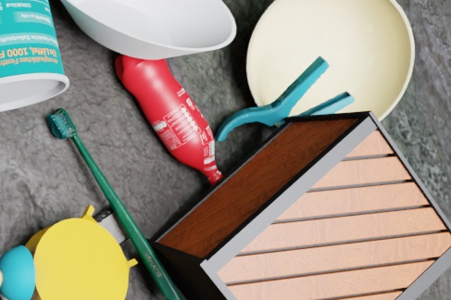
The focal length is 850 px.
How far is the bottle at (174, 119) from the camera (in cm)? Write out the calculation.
Endpoints: (127, 56), (213, 184)
Real span ~ 13.5 cm
Span in the image = sqrt((213 - 127)**2 + (184 - 56)**2) = 154 px
Distance from the camera = focal length * real span / span in the image = 850 * 13.5 / 154 = 74.5 cm
